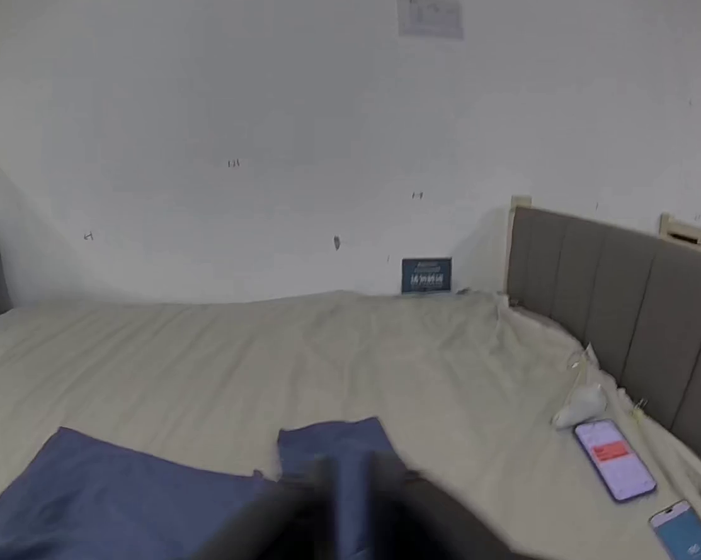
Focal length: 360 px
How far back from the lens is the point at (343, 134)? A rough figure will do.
111 centimetres

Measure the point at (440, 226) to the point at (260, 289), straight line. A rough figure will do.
66 centimetres

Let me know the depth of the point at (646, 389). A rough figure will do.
46 centimetres

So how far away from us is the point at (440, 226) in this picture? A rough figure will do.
120 centimetres

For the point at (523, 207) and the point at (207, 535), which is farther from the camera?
The point at (523, 207)

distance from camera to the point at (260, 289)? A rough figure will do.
123 centimetres

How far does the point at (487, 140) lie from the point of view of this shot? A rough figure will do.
112 centimetres

